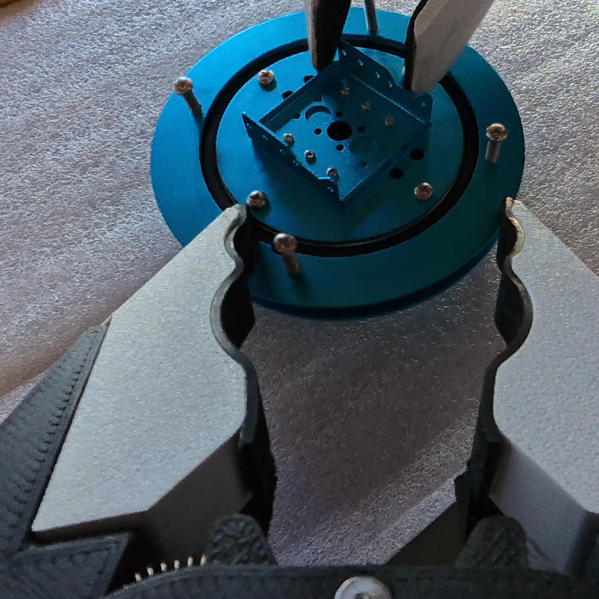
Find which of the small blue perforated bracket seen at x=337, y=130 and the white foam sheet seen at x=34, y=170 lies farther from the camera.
the white foam sheet
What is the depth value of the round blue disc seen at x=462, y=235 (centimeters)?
around 14.1 centimeters
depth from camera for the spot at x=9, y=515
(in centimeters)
around 7.2 centimeters
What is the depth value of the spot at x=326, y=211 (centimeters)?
around 15.0 centimeters
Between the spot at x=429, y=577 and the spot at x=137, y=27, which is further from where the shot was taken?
the spot at x=137, y=27
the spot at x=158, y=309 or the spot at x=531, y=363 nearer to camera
the spot at x=531, y=363
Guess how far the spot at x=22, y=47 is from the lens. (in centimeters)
around 23.4 centimeters
